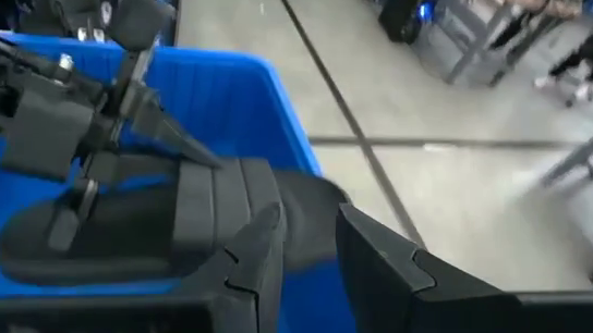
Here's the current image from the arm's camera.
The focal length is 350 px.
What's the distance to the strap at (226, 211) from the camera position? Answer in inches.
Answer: 9.7 in
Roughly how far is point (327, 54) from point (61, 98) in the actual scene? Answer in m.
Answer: 2.830 m
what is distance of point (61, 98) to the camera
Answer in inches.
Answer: 7.5 in
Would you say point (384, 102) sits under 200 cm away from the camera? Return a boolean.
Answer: false
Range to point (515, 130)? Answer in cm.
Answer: 302.9 cm
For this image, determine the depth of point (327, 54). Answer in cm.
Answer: 285.7 cm
